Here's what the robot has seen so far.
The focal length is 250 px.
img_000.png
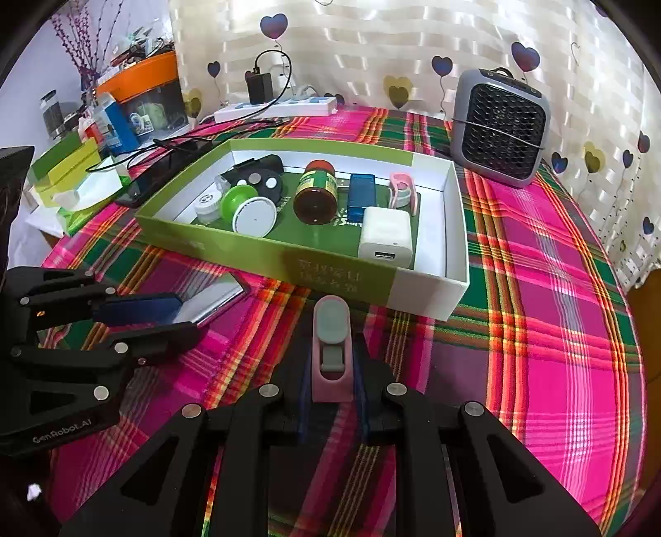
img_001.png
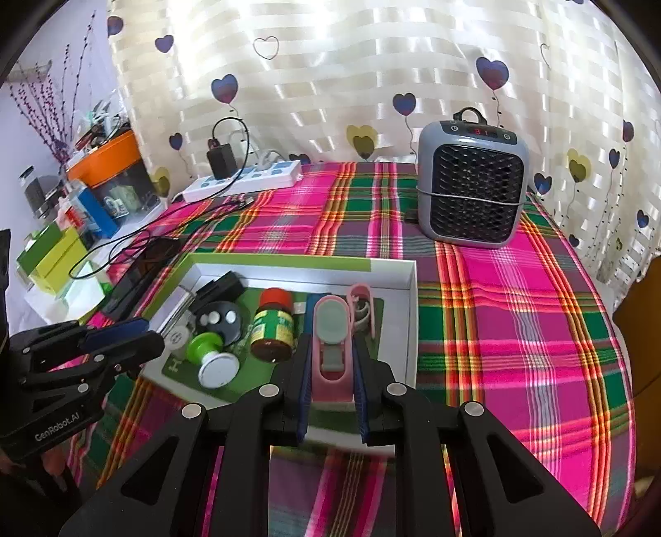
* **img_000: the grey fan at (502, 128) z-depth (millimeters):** 192
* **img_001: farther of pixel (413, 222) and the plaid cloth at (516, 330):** pixel (413, 222)
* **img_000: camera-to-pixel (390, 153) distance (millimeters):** 207
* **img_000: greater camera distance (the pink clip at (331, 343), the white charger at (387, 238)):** white charger
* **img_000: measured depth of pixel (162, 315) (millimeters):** 132
